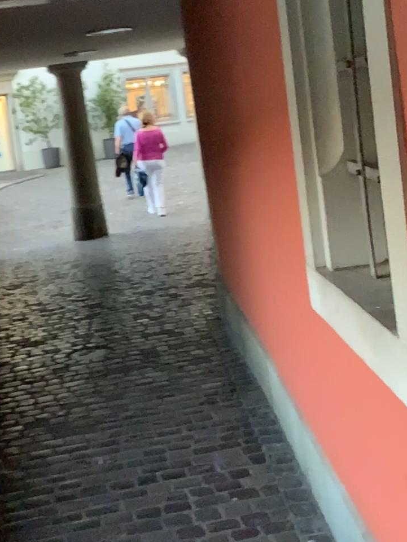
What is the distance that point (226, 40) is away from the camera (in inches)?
159

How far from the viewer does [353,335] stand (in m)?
2.26

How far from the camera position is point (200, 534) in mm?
2963

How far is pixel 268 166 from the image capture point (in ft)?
10.3

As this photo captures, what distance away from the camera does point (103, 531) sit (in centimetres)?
305

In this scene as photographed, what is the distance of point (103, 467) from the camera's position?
3585 millimetres

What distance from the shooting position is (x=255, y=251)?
145 inches

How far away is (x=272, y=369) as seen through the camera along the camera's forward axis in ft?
12.7

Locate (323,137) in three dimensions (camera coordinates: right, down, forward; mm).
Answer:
(324, -361, 2443)

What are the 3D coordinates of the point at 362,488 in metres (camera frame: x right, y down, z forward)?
(0.40, 0.56, 2.42)

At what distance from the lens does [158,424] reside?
4007 mm
